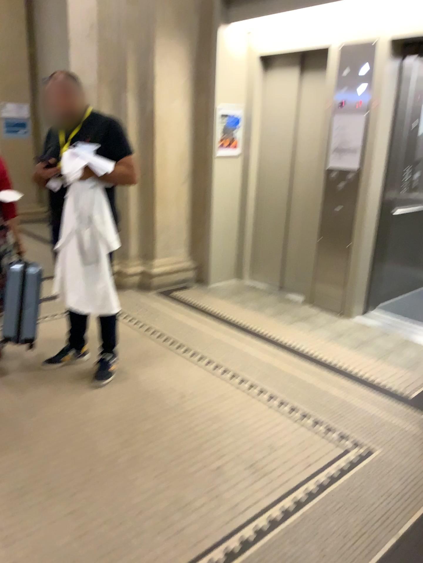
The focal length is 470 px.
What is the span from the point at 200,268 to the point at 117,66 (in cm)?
206

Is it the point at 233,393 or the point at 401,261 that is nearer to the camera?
the point at 233,393

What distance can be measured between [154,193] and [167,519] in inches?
123

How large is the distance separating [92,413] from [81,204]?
114 centimetres

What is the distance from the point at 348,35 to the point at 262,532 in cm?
349

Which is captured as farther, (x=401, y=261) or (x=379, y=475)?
(x=401, y=261)

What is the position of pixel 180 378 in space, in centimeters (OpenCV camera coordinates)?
(-20, 63, 300)

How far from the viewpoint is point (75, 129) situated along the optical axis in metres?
2.59

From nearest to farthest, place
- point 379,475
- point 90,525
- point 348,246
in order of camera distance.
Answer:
point 90,525 < point 379,475 < point 348,246

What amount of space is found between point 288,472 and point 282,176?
3.02 meters

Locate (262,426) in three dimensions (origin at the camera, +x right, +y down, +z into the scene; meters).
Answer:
(0.27, 0.79, 2.53)

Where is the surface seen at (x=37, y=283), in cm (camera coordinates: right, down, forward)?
(-109, 2, 294)

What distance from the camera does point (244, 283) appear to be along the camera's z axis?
4.94 metres

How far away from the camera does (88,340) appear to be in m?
3.44

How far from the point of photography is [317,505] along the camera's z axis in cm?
200

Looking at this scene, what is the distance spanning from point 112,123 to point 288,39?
2.20 meters

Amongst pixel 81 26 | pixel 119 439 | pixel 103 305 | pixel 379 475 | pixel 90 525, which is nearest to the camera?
pixel 90 525

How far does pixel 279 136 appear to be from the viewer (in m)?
4.45

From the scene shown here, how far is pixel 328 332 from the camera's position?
382cm

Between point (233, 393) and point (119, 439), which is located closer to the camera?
point (119, 439)

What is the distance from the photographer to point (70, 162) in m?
2.50

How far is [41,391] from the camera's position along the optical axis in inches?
109

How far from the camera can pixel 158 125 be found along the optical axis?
14.1 ft
